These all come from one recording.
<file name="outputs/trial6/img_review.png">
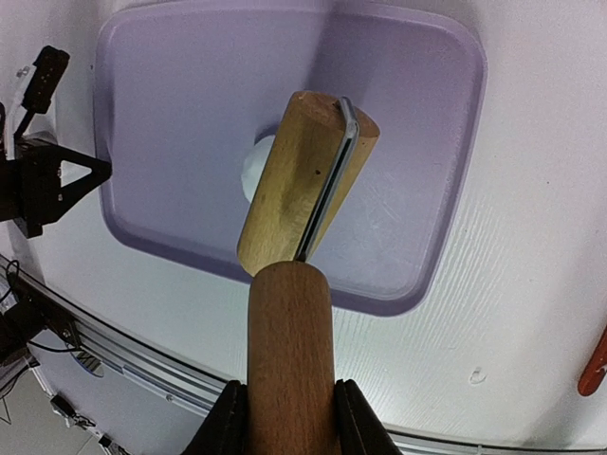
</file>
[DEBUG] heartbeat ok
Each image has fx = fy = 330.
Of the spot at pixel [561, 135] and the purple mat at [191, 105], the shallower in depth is the spot at pixel [561, 135].
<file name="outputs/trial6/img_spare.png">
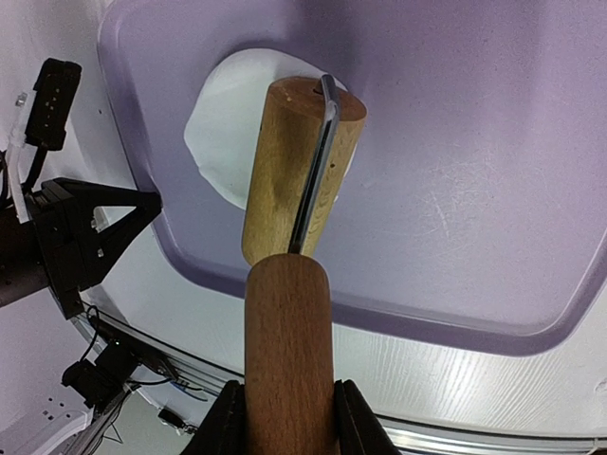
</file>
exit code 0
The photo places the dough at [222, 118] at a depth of 149mm.
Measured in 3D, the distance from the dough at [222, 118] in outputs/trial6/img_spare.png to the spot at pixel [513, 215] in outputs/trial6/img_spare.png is 146mm.
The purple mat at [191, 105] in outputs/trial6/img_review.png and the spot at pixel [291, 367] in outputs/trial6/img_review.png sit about 218mm from each other.
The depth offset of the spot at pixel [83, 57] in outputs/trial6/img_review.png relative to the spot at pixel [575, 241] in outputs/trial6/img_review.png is 52mm.
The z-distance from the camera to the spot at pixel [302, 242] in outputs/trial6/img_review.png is 126mm.
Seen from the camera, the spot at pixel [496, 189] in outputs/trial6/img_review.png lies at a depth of 197mm.
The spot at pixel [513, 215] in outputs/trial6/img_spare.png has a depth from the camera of 130mm.
